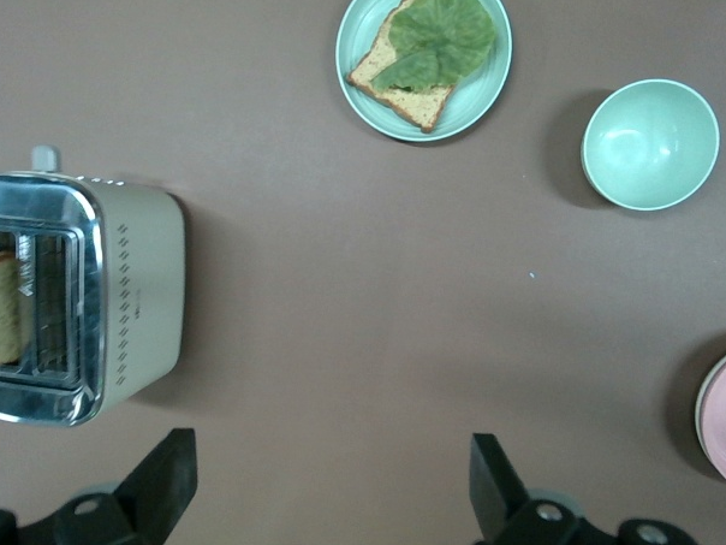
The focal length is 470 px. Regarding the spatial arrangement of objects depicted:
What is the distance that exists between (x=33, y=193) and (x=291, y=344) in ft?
1.060

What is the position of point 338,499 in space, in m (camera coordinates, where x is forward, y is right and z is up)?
(0.617, -0.033, -0.305)

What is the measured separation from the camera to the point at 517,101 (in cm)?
54.7

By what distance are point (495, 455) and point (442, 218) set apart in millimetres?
457

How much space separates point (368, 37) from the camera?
551 millimetres

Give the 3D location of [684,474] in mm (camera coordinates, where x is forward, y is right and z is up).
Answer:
(560, 393, -247)

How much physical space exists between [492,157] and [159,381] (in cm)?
52.5

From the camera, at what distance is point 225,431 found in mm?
628

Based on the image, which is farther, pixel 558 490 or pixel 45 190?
pixel 558 490

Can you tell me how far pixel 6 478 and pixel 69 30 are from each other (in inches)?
25.03

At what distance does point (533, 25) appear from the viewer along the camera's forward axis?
538mm

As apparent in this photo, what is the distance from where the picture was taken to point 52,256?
451mm

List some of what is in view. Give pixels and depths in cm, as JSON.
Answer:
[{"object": "table", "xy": [331, 463], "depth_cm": 61.4}]

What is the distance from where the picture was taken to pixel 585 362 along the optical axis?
56.3 cm

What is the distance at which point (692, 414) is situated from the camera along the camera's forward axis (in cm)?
55.2

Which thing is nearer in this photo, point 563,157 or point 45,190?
point 45,190

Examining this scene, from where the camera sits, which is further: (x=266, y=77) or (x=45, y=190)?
(x=266, y=77)

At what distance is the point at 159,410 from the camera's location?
63.7 centimetres
